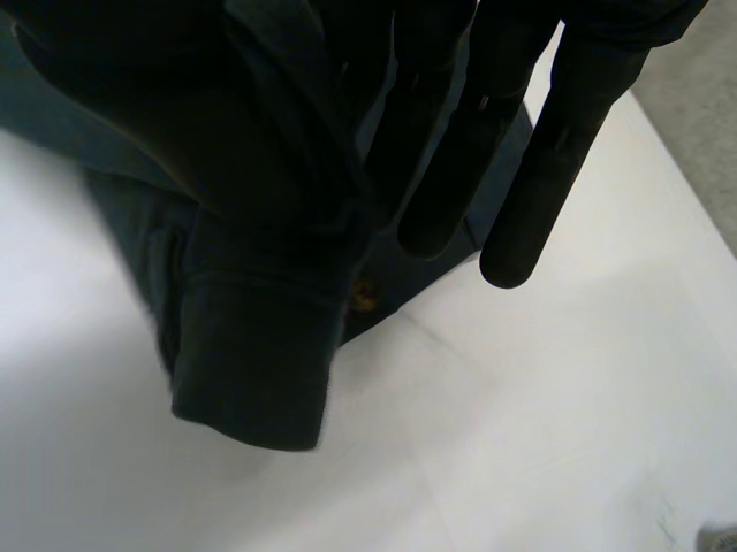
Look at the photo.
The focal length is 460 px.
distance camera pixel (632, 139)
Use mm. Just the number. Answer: 527
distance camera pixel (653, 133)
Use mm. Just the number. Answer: 580
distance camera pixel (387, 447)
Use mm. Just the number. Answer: 217
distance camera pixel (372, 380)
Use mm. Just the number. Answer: 228
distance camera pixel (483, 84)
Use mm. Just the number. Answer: 118
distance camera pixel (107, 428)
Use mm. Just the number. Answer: 167
